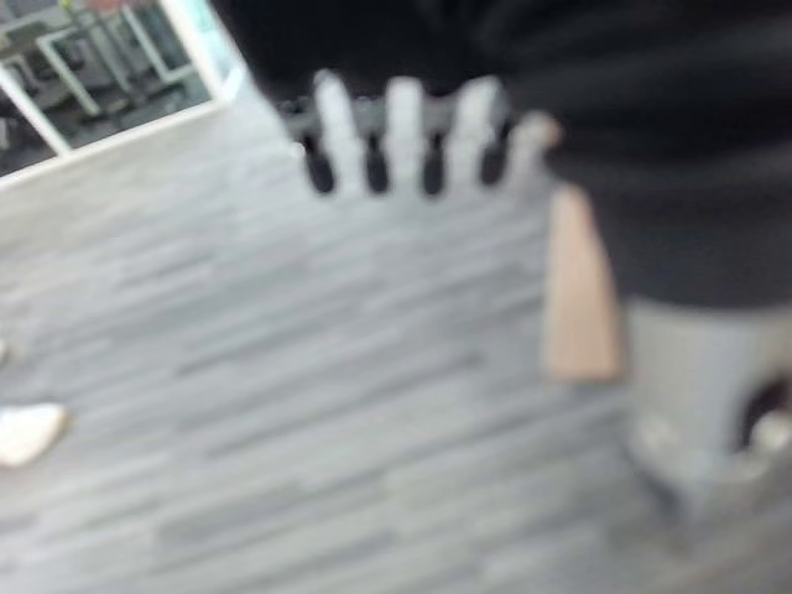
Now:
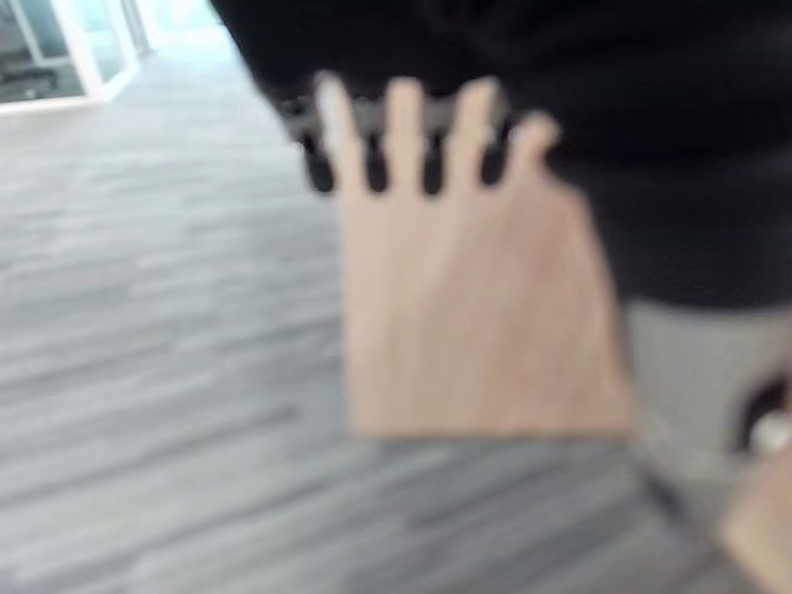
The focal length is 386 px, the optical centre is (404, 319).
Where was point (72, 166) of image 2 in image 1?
[227, 166]
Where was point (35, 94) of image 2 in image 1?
[174, 107]
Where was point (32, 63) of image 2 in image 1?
[161, 80]
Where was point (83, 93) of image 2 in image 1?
[210, 97]
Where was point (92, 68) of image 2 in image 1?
[213, 70]
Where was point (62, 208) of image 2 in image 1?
[233, 204]
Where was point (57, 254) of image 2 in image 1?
[243, 244]
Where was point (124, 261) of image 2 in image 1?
[297, 243]
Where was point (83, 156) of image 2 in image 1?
[232, 156]
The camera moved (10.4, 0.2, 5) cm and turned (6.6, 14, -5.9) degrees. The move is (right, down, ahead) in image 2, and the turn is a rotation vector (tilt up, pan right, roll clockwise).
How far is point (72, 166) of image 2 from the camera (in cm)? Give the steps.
In image 1: (227, 166)
Lens distortion: small
Without the rotation = (227, 166) rotated by (-6.6, -14, 5.9) degrees = (125, 173)
Shift in x = 125 − 72 = 53 px
Pixels from centre = 125 − 404 = -279 px
Depth = (focal length × move right − pixels from centre × move ahead) / shift = (386 × 10.4 − (-279) × 5) / 53 = (4014.4 − (-1395)) / 53 = 5409.4 / 53 = 102.1 cm
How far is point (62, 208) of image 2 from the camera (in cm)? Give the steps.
In image 1: (233, 204)
Lens distortion: small
Without the rotation = (233, 204) rotated by (-6.6, -14, 5.9) degrees = (125, 214)
Shift in x = 125 − 62 = 63 px
Pixels from centre = 125 − 404 = -279 px
Depth = (focal length × move right − pixels from centre × move ahead) / shift = (386 × 10.4 − (-279) × 5) / 63 = (4014.4 − (-1395)) / 63 = 5409.4 / 63 = 85.9 cm
